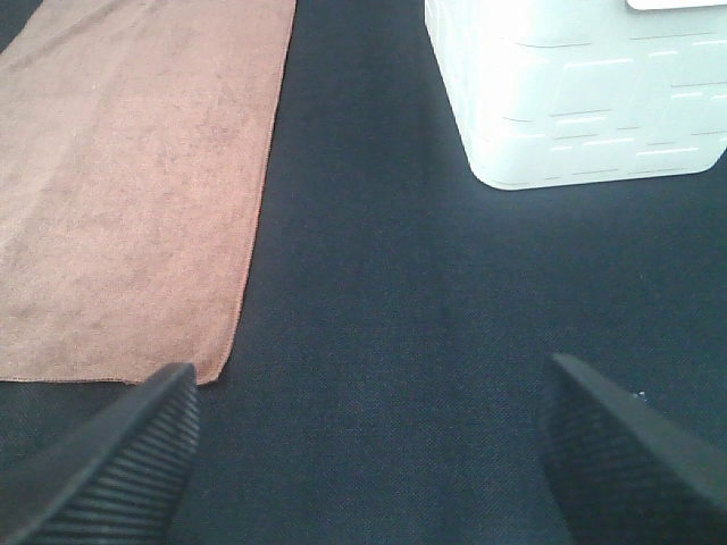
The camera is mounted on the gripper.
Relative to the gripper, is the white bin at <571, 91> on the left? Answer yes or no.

No

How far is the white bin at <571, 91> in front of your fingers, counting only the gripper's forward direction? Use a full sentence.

Looking down the gripper's axis, the fingertips are behind the white bin at <571, 91> by 25.0 cm.

